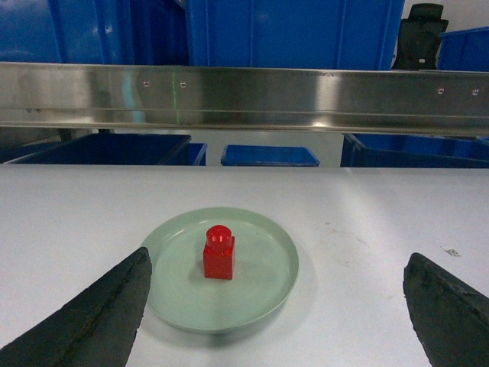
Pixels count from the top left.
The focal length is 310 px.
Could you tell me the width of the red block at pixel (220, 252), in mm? 32 millimetres
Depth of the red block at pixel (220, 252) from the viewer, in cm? 31.6 centimetres
